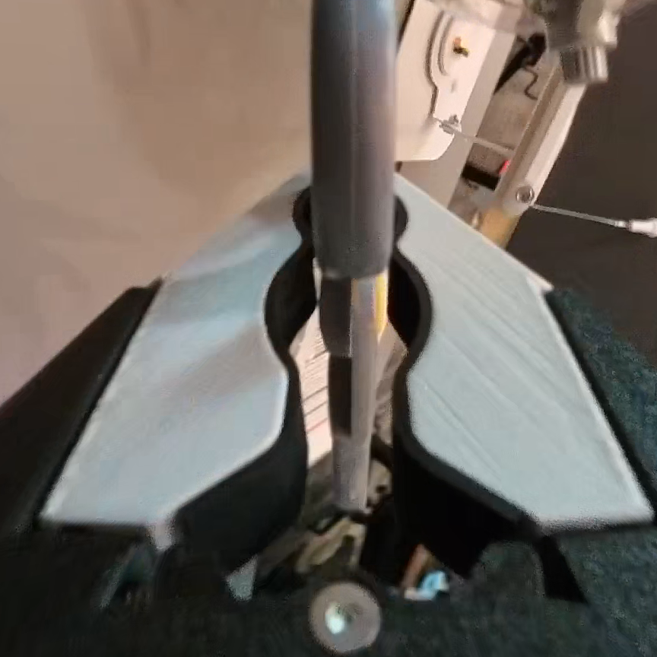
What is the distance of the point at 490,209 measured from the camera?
39.9 cm

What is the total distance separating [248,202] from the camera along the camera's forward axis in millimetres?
391

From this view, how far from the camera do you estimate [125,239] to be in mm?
328

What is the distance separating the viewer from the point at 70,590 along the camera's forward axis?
6.4 centimetres

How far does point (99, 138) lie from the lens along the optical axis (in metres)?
0.28

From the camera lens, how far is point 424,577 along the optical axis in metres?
2.35

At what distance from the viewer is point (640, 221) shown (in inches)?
14.96
